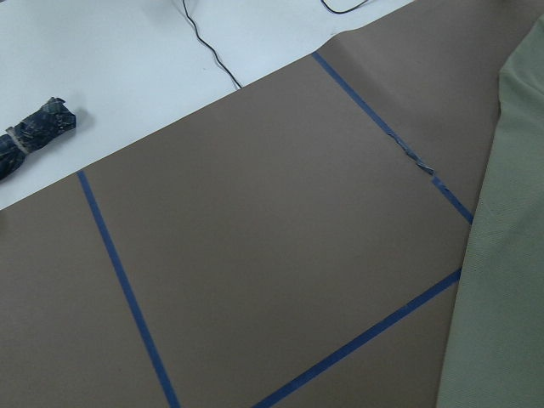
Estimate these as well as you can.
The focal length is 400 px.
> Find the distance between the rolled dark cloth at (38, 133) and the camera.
686 millimetres
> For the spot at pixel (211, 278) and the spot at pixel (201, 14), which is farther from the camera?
the spot at pixel (201, 14)
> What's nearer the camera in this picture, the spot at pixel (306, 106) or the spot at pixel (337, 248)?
the spot at pixel (337, 248)
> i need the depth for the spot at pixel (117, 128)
726 millimetres
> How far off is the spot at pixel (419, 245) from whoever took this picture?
476 millimetres
